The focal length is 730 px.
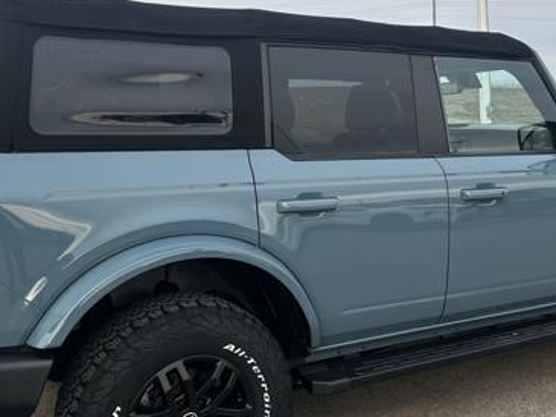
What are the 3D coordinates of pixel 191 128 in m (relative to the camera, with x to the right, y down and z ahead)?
(-0.33, -0.30, 2.74)

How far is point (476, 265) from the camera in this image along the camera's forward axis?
332 centimetres

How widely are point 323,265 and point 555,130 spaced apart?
5.39 feet

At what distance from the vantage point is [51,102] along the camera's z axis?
252 cm

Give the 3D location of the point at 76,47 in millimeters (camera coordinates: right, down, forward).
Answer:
(-714, -572, 2593)

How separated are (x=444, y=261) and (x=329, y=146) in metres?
0.73

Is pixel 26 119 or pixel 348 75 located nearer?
pixel 26 119

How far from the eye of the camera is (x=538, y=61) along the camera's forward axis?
383 cm

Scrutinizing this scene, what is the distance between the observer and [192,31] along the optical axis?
9.16ft

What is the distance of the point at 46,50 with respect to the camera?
2.54 metres

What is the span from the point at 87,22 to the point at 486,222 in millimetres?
1925

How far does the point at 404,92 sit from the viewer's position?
3292mm

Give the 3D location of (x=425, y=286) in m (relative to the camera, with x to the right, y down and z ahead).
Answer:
(0.65, 0.34, 3.19)

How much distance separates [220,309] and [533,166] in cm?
176

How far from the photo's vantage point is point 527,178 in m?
3.46

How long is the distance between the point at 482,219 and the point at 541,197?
41 cm

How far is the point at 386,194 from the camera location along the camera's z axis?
3045 millimetres

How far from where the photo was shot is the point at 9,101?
2444 millimetres

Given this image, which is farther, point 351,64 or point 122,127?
point 351,64

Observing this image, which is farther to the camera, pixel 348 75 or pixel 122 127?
pixel 348 75

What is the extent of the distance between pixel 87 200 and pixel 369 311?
1284mm
